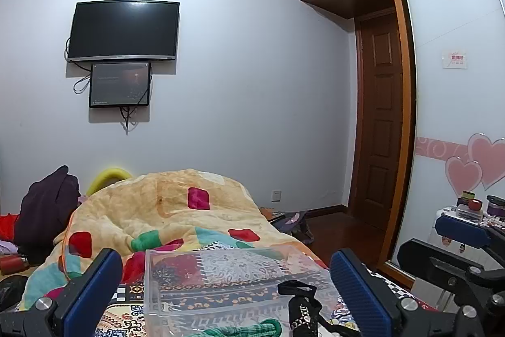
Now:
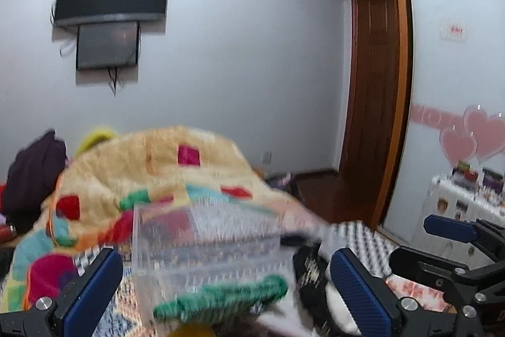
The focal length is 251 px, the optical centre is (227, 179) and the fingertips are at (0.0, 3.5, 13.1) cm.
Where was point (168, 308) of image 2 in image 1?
out of view
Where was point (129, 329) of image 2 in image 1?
out of view
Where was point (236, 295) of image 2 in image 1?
out of view
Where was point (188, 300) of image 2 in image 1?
out of view
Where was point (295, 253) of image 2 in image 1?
[292, 298]
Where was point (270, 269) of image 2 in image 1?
[272, 311]
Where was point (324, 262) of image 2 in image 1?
[318, 305]
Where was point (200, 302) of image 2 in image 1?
out of view
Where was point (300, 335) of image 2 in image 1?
out of view
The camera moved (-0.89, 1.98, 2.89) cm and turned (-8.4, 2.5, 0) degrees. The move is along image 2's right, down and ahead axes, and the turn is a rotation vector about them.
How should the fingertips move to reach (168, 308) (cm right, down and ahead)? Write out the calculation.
Same point in image 1: out of view, so can't triangulate
Depth ≈ 14.4 cm
Right of the camera ≈ -3.8 cm
Down from the camera ≈ 8.3 cm
Offset = (right, down, depth) − fingertips = (-3.8, 8.3, 14.4) − (0.0, 3.5, 13.1) = (-3.8, 4.8, 1.3) cm
Is that point where the fingertips would close? no
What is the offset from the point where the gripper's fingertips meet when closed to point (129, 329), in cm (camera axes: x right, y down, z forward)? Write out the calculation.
Same point in image 1: out of view, so can't triangulate
Depth ≈ 21.7 cm
Right of the camera ≈ -10.4 cm
Down from the camera ≈ 15.9 cm
Offset = (right, down, depth) − fingertips = (-10.4, 15.9, 21.7) − (0.0, 3.5, 13.1) = (-10.4, 12.4, 8.6) cm
Is that point where the fingertips would close? no
